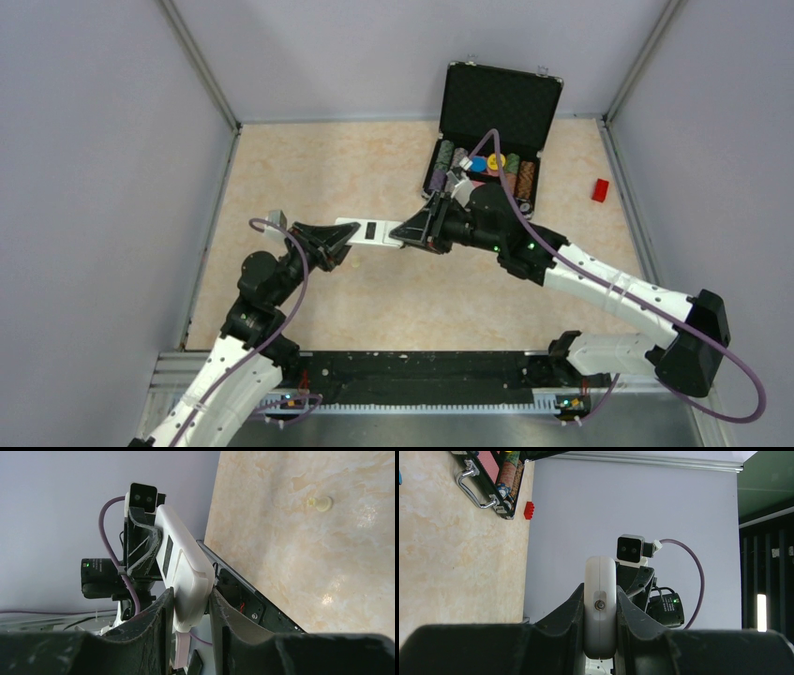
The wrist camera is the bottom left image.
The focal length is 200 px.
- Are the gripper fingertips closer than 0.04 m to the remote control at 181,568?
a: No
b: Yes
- b
